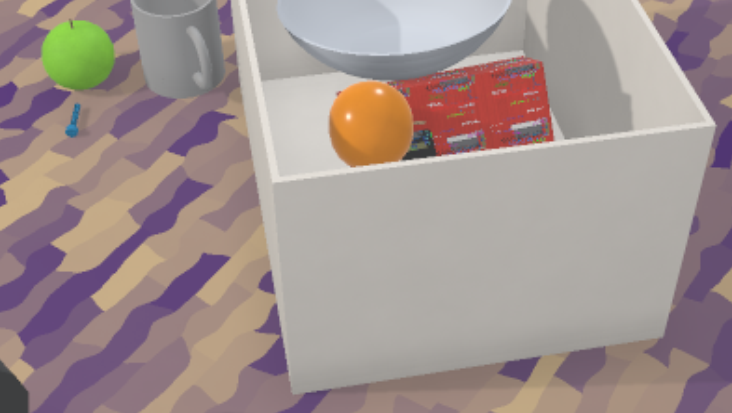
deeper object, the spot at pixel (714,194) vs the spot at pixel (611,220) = the spot at pixel (714,194)
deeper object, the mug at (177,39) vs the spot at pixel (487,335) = the mug at (177,39)
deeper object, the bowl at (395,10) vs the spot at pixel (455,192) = the bowl at (395,10)
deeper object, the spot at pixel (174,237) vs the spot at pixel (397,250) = the spot at pixel (174,237)
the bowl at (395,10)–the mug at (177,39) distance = 23.0 cm
